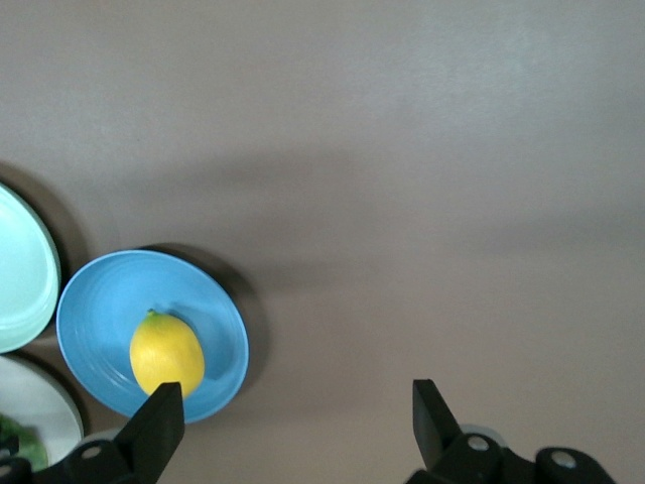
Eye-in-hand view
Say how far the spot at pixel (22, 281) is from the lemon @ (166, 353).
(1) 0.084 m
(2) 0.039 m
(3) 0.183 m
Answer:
3
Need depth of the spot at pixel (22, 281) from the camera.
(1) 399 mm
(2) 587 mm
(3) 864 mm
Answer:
1
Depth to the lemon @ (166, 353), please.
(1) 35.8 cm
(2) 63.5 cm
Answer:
1
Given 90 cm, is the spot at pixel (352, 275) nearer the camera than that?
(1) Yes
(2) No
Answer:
1
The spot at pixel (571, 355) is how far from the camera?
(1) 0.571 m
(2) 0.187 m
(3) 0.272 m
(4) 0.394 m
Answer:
4
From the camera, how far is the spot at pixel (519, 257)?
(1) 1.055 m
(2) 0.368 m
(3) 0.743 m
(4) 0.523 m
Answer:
2
